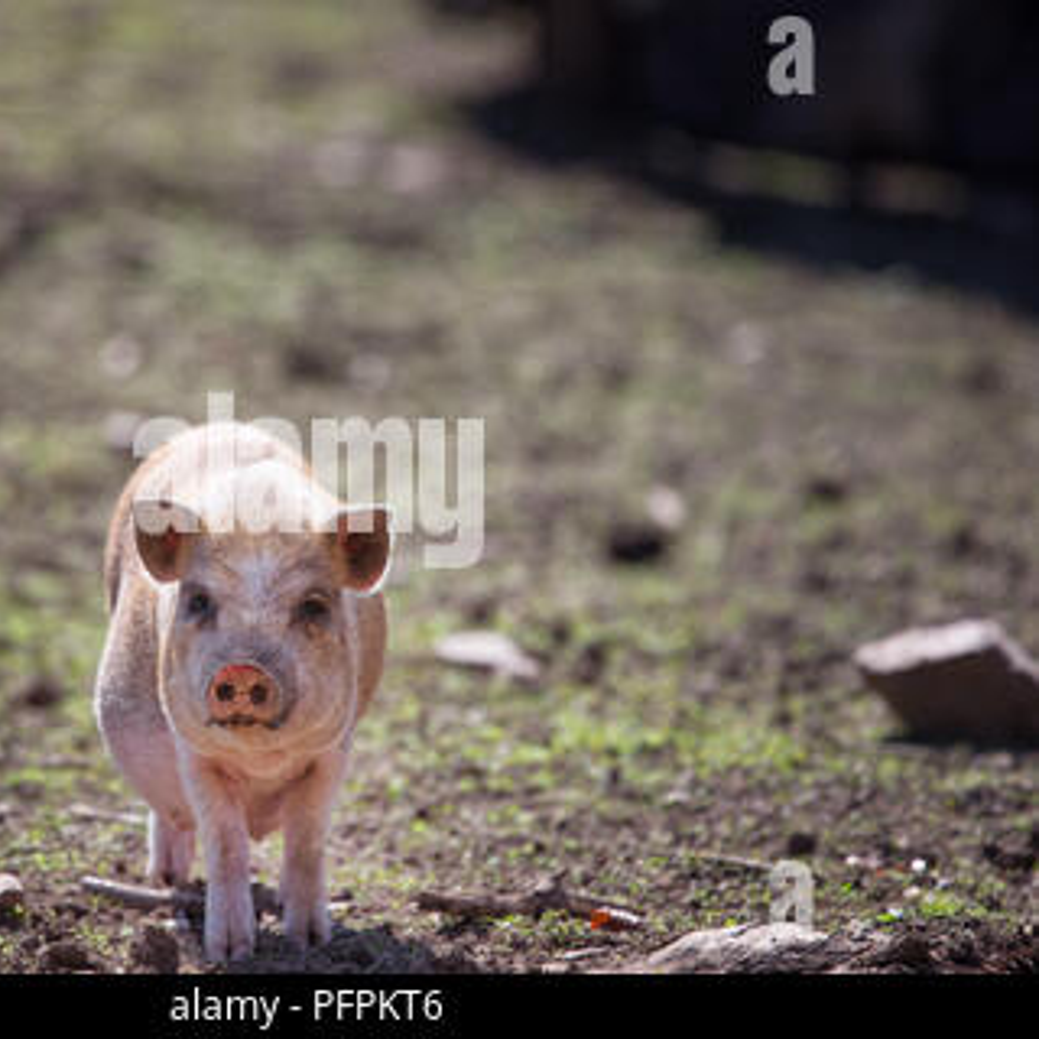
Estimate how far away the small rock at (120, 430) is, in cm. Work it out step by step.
Edge pixels: (101, 423), (145, 423)
Physical size ≈ 21.5 cm
Apparent size = 145 - 101 = 44 px
Focal length ≈ 1920 px
Depth = focal length * physical size / apparent size = 1920 * 21.5 / 44 = 938.2 cm
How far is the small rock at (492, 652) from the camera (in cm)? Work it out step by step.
Edge pixels: (435, 642), (539, 666)
Physical size ≈ 39.9 cm
Apparent size = sqrt((539 - 435)^2 + (666 - 642)^2) = 107 px
Depth = focal length * physical size / apparent size = 1920 * 39.9 / 107 = 716.0 cm
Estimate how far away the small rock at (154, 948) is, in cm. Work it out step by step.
Edge pixels: (128, 950), (180, 950)
Physical size ≈ 12.3 cm
Apparent size = 180 - 128 = 52 px
Depth = focal length * physical size / apparent size = 1920 * 12.3 / 52 = 454.2 cm
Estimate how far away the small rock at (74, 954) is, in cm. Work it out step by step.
Edge pixels: (41, 963), (99, 964)
Physical size ≈ 13.8 cm
Apparent size = sqrt((99 - 41)^2 + (964 - 963)^2) = 58 px
Depth = focal length * physical size / apparent size = 1920 * 13.8 / 58 = 456.8 cm
